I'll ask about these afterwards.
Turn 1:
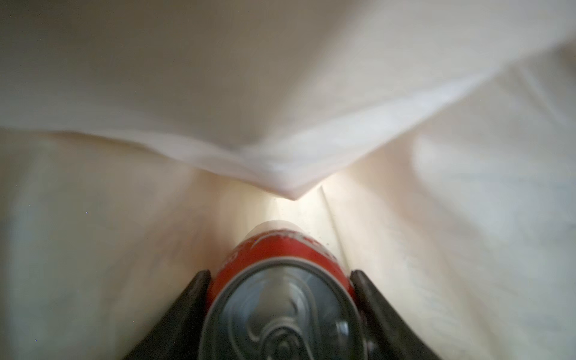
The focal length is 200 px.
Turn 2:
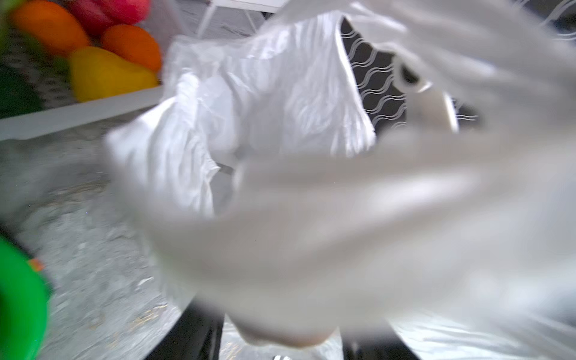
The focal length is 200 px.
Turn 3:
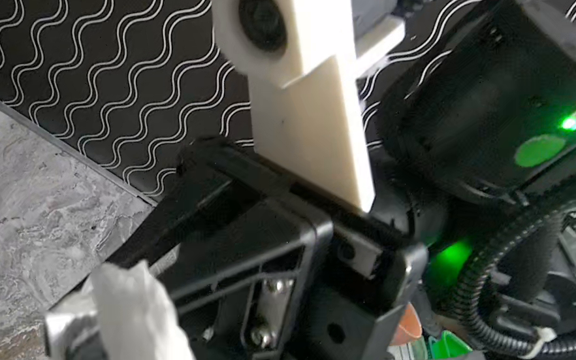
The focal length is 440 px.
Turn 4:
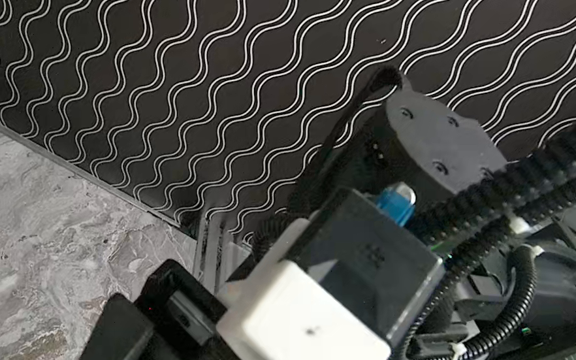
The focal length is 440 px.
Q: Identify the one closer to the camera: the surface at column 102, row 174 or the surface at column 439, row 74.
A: The surface at column 439, row 74.
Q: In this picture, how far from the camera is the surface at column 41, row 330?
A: Roughly 44.1 centimetres.
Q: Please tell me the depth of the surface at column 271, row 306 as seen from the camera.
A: Roughly 10.0 centimetres.
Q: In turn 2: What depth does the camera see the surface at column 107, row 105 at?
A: Roughly 19.1 centimetres.
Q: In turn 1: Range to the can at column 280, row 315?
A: Roughly 7.0 centimetres.
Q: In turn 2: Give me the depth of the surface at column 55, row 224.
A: Roughly 22.0 centimetres.
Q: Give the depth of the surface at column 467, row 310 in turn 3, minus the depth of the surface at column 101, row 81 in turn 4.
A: -33.2 centimetres.
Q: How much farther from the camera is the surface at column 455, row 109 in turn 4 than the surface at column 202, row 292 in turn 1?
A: 53.5 centimetres.
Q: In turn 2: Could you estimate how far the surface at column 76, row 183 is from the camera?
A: Roughly 23.9 centimetres.
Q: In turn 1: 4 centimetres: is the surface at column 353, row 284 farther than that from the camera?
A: Yes.
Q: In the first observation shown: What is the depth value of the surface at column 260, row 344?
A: Roughly 6.8 centimetres.
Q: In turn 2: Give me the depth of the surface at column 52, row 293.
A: Roughly 20.7 centimetres.
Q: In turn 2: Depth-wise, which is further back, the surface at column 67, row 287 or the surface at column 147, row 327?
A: The surface at column 147, row 327.
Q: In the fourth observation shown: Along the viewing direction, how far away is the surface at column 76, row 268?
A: Roughly 51.7 centimetres.
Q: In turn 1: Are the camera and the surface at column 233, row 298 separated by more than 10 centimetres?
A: No.
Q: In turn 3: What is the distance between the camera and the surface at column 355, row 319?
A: Roughly 15.2 centimetres.
